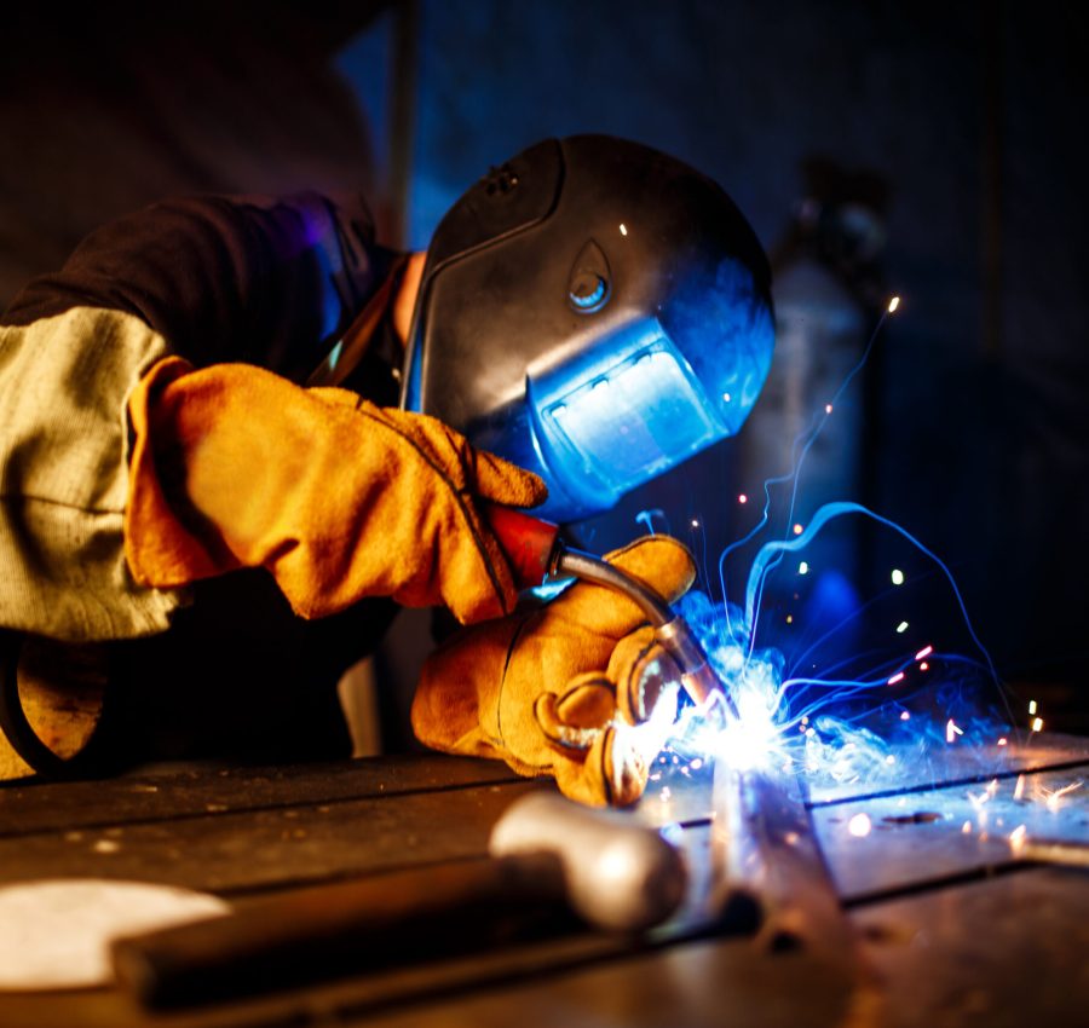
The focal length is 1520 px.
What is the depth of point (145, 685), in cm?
110.8
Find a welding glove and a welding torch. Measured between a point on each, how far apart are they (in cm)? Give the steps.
Welding glove: pixel (313, 492), depth ≈ 83.2 cm
Welding torch: pixel (569, 561), depth ≈ 93.0 cm
Difference in the image plane ≈ 14.7 cm
Depth difference = 93.0 - 83.2 = 9.8 cm
Straight-line distance = sqrt(difference in the image plane^2 + depth difference^2) = sqrt(14.7^2 + 9.8^2) = 17.7 cm
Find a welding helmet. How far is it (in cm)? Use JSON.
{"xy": [591, 317], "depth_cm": 107.1}
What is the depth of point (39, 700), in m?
0.94
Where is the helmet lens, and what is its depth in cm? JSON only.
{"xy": [626, 423], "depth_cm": 107.9}
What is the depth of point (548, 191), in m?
1.14
